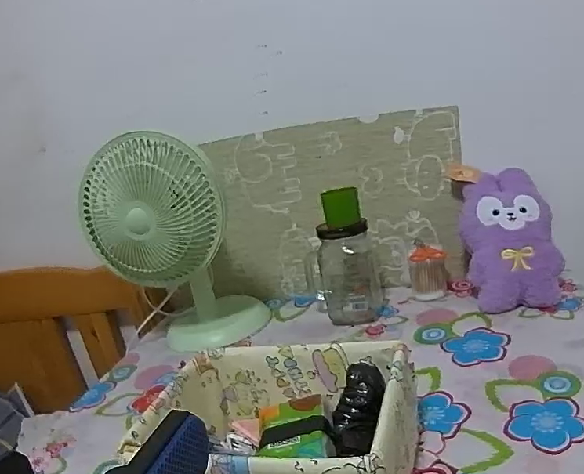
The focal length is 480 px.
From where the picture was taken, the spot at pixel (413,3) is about 66.6 cm away.
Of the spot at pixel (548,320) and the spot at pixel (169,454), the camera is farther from the spot at pixel (548,320).
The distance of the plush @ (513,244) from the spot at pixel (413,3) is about 39.8 cm.
